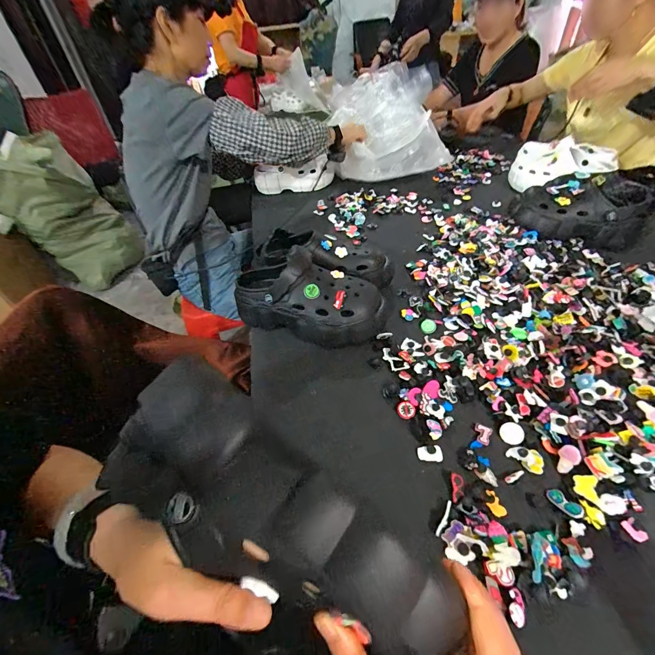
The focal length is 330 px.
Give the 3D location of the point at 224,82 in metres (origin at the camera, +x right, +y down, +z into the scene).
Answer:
(-0.619, -1.470, 2.010)

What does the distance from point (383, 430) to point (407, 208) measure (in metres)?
0.67

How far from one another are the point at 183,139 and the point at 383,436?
2.646 feet

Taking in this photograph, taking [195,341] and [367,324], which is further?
[195,341]

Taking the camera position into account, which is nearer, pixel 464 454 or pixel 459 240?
pixel 464 454

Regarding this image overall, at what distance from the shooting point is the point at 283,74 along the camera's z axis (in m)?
1.94

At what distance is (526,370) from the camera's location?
0.51 m

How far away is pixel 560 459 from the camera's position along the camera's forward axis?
407 millimetres

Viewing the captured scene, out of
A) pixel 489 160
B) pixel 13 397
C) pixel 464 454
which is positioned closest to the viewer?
pixel 464 454

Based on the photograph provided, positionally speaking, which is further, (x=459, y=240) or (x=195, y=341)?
(x=195, y=341)

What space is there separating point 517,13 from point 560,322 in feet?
5.29

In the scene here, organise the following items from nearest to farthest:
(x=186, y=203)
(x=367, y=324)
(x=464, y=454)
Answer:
1. (x=464, y=454)
2. (x=367, y=324)
3. (x=186, y=203)

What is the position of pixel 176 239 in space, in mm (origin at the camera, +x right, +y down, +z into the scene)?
(-444, -258, 982)

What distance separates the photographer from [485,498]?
38.7 centimetres

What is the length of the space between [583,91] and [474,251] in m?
0.53

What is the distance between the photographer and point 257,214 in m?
1.13

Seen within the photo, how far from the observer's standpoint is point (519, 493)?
39.3 cm

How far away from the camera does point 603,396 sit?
463 mm

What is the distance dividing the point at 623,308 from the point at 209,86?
2425 mm

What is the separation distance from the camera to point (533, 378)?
49.7cm

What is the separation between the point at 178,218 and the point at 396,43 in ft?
6.89

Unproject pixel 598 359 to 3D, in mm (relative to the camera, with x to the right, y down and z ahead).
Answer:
(412, 48, 510)

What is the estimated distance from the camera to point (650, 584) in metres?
0.33
